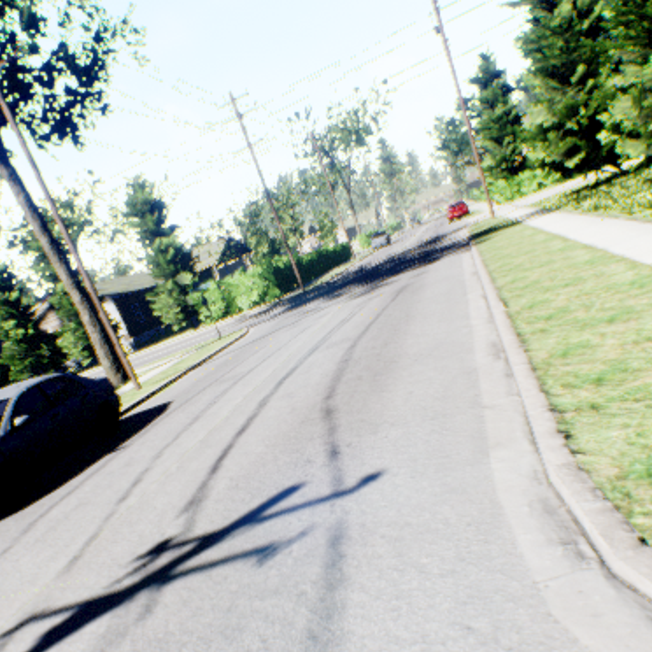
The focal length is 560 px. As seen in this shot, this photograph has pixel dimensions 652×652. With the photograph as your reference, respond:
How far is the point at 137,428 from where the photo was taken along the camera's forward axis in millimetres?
10867

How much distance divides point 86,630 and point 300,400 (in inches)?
189

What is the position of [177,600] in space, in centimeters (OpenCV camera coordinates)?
(-104, 193, 365)

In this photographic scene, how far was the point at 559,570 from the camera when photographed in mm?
2655

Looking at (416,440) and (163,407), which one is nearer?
(416,440)

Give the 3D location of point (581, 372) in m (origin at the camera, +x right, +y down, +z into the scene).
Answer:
(2.22, 0.44, 4.97)

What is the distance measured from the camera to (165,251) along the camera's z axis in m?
38.9

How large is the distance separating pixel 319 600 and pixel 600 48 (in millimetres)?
28519

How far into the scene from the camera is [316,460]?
17.9ft

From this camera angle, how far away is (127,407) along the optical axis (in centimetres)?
1362

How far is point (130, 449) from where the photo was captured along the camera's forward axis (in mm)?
9136

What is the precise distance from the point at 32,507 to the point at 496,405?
6678 millimetres

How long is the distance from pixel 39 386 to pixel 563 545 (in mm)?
9492

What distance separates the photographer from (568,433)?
389cm

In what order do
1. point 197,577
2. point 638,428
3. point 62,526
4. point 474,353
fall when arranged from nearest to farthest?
point 638,428, point 197,577, point 62,526, point 474,353

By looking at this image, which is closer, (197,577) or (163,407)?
(197,577)

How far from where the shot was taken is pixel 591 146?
2645 centimetres

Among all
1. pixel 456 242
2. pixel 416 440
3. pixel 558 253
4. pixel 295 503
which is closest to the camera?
pixel 295 503

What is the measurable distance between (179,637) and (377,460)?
2.32 m

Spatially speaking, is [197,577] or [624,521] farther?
[197,577]

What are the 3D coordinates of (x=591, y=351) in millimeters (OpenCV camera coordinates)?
(2497, 282, 5410)

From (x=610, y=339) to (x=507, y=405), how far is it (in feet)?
4.29

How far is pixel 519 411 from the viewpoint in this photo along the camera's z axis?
491cm
